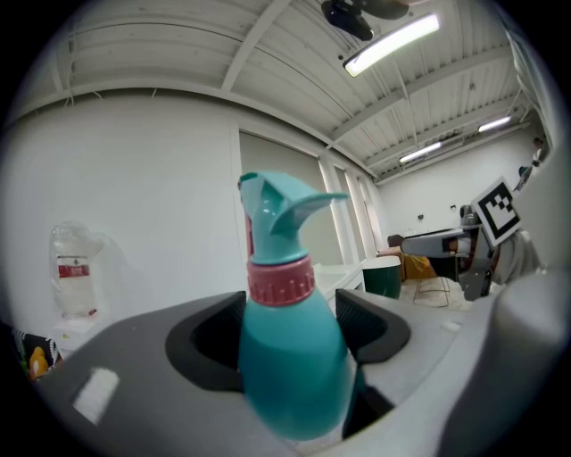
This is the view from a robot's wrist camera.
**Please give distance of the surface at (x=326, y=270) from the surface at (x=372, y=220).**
2.64 meters

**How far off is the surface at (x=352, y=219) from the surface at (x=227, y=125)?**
2.50 meters

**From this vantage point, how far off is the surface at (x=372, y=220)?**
3.07 meters

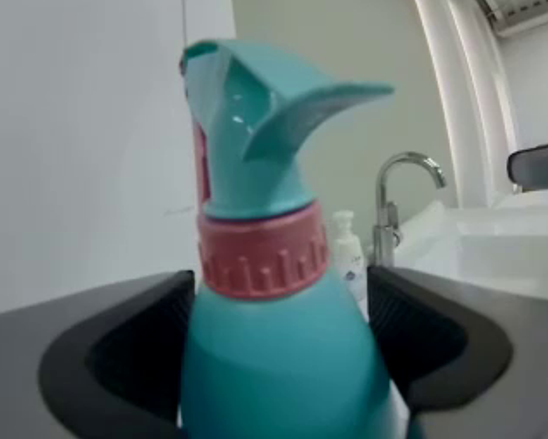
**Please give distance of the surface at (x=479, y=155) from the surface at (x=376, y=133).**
0.92 meters

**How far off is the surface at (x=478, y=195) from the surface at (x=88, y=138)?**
1.78 meters

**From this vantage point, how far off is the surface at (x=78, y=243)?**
0.28 meters

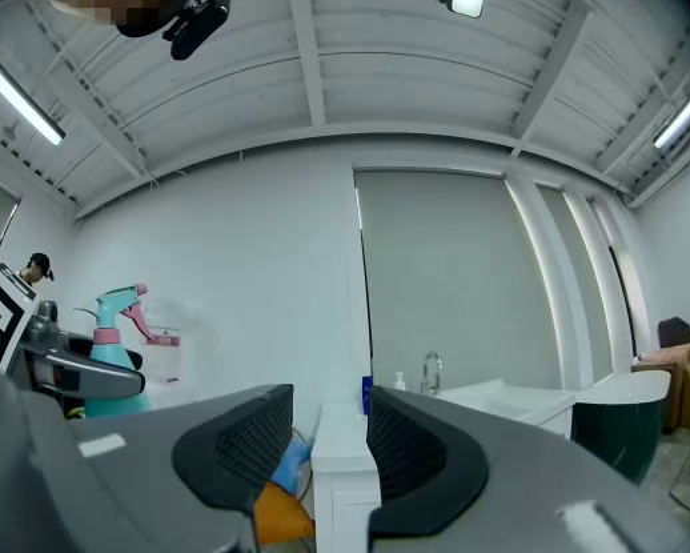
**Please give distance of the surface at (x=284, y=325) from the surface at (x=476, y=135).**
2.10 meters

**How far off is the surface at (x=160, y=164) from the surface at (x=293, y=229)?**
1.63 meters

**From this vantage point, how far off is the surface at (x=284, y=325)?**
0.99 meters

